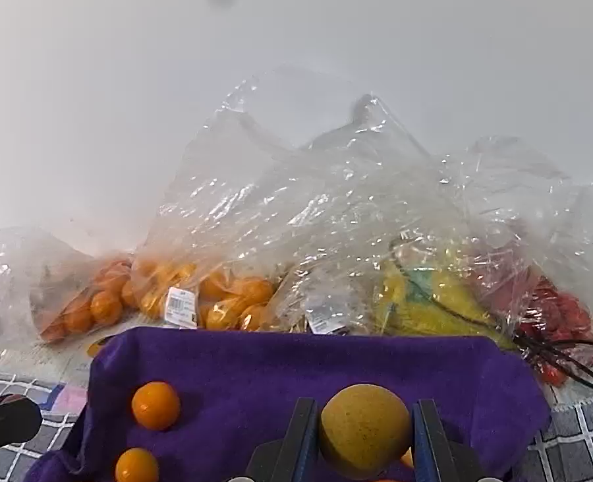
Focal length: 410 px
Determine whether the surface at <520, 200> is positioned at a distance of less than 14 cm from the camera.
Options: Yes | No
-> No
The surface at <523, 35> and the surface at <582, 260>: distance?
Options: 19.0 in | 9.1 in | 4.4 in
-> 9.1 in
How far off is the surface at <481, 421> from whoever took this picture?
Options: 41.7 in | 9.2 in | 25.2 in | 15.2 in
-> 9.2 in
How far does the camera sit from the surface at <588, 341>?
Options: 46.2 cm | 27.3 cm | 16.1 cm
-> 27.3 cm
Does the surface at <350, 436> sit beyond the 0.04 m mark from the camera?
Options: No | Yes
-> Yes
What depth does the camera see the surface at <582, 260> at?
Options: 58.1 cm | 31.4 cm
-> 31.4 cm
